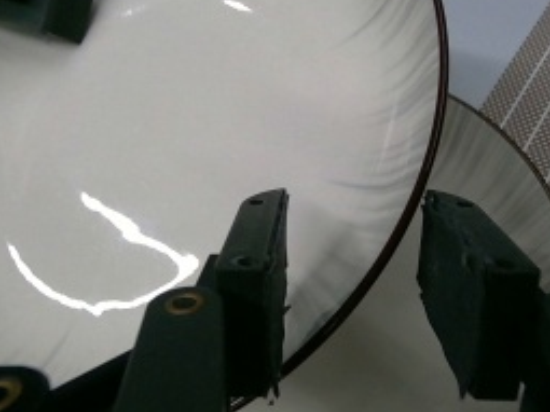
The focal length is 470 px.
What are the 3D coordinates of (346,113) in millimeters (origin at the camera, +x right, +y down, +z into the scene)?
(21, -28, 137)

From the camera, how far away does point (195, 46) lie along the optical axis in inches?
6.77

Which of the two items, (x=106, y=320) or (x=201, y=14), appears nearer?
(x=106, y=320)

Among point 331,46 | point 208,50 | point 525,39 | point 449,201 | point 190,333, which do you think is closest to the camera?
point 190,333

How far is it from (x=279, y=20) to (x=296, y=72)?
0.070ft

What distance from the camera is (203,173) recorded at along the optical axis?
16.2cm

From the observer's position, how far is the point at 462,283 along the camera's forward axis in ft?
0.248

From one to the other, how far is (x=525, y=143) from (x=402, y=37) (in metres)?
0.091

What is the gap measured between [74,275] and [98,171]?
1.48 inches

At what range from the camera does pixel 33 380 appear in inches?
2.36

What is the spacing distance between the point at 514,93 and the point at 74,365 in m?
0.193

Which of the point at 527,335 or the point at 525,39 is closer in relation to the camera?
the point at 527,335

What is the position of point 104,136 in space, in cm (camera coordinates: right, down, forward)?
(-6.3, -2.6, 17.8)

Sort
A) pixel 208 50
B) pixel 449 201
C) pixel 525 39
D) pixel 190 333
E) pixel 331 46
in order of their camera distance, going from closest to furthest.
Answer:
pixel 190 333 < pixel 449 201 < pixel 331 46 < pixel 208 50 < pixel 525 39

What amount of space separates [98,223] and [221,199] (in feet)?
0.155

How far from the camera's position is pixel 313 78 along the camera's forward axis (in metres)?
0.151

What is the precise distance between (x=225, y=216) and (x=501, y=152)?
0.086m

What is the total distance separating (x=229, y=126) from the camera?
16.3 cm

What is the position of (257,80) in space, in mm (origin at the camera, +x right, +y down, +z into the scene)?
(-6, -44, 163)

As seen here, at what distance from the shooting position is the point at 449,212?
87 millimetres

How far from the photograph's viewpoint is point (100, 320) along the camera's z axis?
0.151m

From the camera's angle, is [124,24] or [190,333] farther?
[124,24]

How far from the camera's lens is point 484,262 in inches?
2.69
